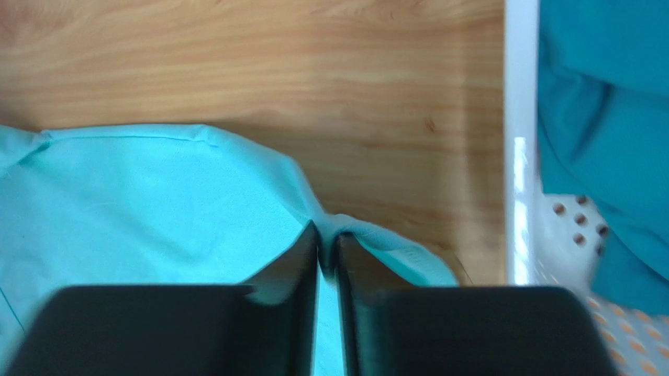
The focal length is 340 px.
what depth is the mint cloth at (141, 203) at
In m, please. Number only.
0.287
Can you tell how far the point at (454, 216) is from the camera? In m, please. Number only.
0.214
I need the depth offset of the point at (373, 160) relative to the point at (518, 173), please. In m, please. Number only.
0.094
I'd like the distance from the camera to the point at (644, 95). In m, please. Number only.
0.122
